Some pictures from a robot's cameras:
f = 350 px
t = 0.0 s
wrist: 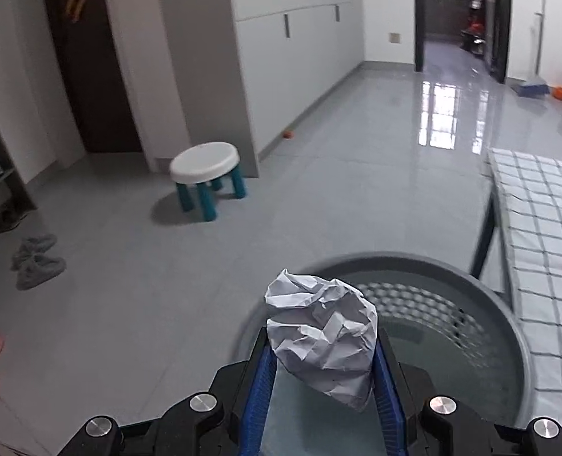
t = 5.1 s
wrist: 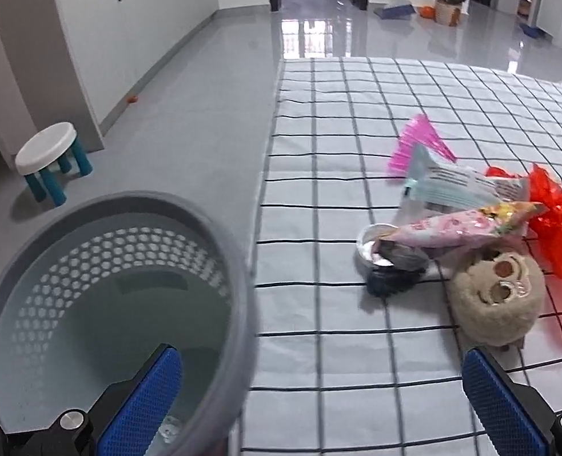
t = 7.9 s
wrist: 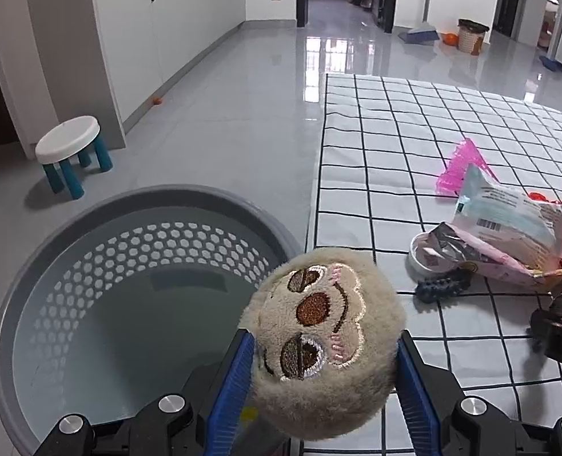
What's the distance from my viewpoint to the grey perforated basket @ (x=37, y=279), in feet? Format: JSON {"result_ft": 0.8}
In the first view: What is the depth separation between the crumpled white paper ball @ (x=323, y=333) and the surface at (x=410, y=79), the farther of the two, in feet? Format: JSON {"result_ft": 8.0}
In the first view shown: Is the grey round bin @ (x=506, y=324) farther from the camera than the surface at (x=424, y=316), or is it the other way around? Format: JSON {"result": "surface at (x=424, y=316)"}
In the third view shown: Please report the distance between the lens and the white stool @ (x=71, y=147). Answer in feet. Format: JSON {"result_ft": 3.2}
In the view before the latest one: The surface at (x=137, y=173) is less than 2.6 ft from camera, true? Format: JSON {"result": false}
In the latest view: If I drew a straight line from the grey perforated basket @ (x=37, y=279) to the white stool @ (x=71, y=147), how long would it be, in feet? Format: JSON {"result_ft": 3.0}
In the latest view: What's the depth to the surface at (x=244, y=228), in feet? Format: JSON {"result_ft": 1.0}
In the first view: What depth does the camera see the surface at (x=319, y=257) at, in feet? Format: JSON {"result_ft": 3.4}
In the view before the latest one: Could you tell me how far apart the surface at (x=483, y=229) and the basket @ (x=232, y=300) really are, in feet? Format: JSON {"result_ft": 0.6}
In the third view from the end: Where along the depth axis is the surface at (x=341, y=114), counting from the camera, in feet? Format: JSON {"result_ft": 6.5}
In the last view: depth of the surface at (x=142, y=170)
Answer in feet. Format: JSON {"result_ft": 3.9}
